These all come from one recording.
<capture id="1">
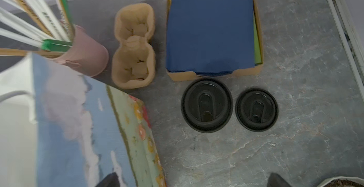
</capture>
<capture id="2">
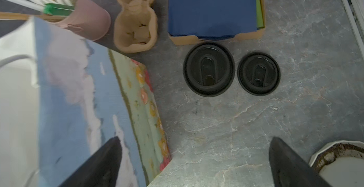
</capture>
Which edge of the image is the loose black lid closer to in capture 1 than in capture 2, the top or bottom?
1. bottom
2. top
1
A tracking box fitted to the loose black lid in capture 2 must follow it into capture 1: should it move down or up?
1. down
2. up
1
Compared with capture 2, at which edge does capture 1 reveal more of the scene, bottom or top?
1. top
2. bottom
1
